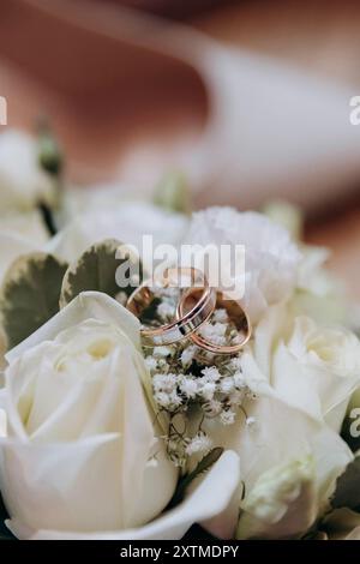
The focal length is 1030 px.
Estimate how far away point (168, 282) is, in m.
0.27
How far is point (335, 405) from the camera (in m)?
0.24
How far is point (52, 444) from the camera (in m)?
0.22
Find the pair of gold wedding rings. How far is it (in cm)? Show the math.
Location: (190, 311)
Edge pixels: (132, 293), (251, 331)
Apparent size = √((251 − 132)² + (331 − 293)²) = 125 px
Real size ≈ 3.2 cm
Distance from the camera = focal length × real size ÷ apparent size = 1030 × 3.2 ÷ 125 = 26.4 cm
